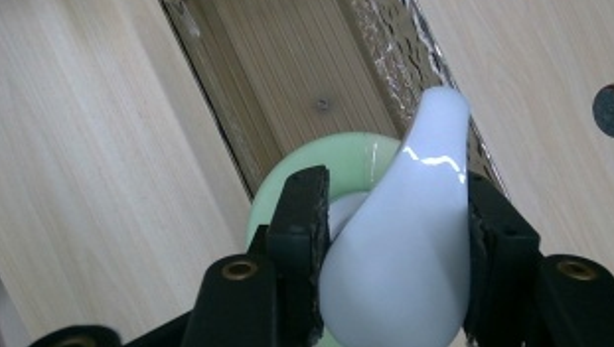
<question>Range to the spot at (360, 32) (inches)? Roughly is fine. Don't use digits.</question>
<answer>Fourteen inches</answer>
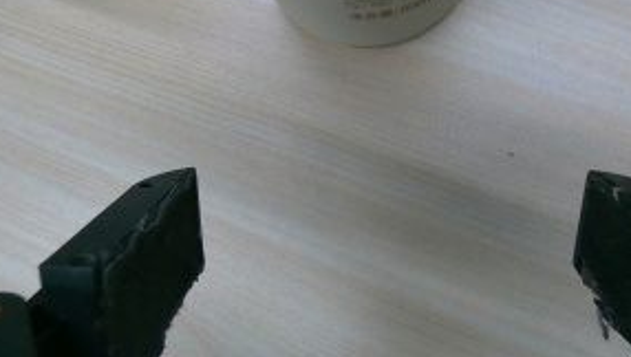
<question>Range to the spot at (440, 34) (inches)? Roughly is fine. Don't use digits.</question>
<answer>Seven inches</answer>
